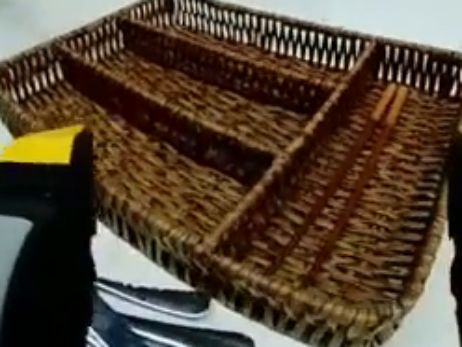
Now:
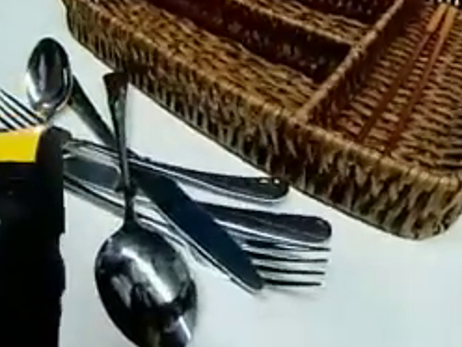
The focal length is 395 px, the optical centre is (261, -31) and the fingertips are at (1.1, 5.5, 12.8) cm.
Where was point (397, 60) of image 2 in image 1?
[336, 157]
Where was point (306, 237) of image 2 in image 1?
out of view
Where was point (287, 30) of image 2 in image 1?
[210, 136]
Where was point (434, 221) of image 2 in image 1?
[364, 340]
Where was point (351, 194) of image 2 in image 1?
[270, 316]
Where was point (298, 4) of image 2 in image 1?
[234, 95]
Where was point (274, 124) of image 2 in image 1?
[182, 248]
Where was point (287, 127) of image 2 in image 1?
[195, 253]
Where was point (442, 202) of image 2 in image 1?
[365, 330]
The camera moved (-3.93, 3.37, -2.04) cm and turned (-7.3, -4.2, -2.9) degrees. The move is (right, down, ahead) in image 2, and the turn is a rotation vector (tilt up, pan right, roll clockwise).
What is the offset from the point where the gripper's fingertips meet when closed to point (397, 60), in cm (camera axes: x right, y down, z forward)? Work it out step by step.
In image 1: (336, 157)
Lens distortion: too large to triangulate
Depth ≈ 29.8 cm
Right of the camera ≈ 10.9 cm
Down from the camera ≈ 7.3 cm
Offset = (right, down, depth) - fingertips = (10.9, 7.3, 29.8) - (1.1, 5.5, 12.8) = (9.8, 1.8, 17.0) cm
Between the fingers? no
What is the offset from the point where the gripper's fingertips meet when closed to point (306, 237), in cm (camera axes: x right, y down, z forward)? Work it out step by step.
In image 1: out of view, so can't triangulate
Depth ≈ 16.8 cm
Right of the camera ≈ 2.3 cm
Down from the camera ≈ 13.8 cm
Offset = (right, down, depth) - fingertips = (2.3, 13.8, 16.8) - (1.1, 5.5, 12.8) = (1.2, 8.3, 4.0) cm
Between the fingers? no
